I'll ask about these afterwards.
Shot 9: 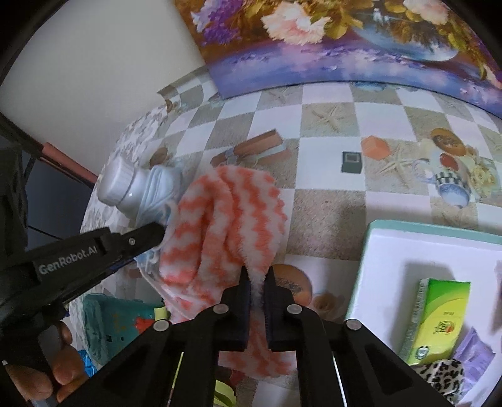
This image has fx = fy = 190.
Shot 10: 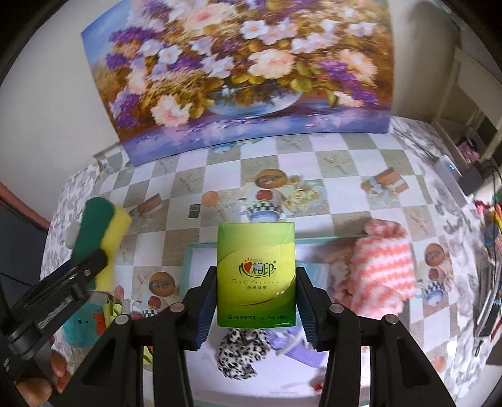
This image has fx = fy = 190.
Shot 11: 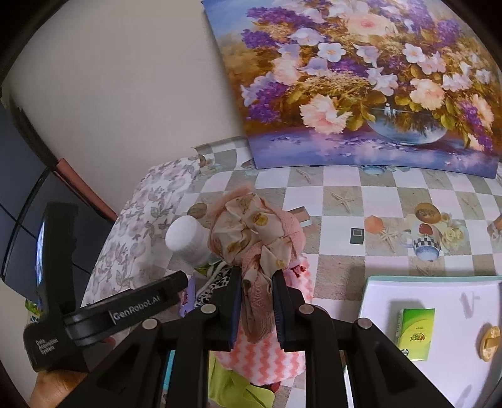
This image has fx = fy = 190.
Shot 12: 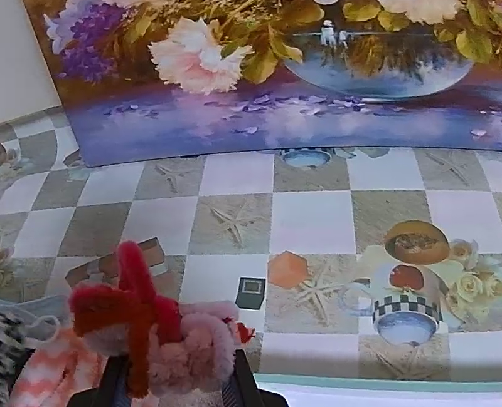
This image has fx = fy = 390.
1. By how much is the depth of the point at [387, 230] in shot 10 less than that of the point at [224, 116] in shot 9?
0.058 m
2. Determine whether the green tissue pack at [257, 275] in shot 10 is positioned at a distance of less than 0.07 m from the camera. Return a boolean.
false
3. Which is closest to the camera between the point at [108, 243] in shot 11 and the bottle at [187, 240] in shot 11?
the bottle at [187, 240] in shot 11
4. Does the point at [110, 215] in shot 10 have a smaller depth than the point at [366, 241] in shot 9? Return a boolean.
false
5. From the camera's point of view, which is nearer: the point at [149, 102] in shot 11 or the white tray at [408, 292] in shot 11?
the white tray at [408, 292] in shot 11
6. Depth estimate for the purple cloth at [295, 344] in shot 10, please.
around 0.190 m
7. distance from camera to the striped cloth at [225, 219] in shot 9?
around 0.124 m
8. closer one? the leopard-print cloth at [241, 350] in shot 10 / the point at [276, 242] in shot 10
the point at [276, 242] in shot 10
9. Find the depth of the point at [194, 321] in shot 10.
around 0.069 m
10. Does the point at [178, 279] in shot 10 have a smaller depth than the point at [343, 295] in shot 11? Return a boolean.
false
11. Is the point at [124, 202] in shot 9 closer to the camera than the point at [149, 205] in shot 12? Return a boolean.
true
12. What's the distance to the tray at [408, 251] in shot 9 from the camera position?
around 0.115 m
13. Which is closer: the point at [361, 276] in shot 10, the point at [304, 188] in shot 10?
the point at [361, 276] in shot 10
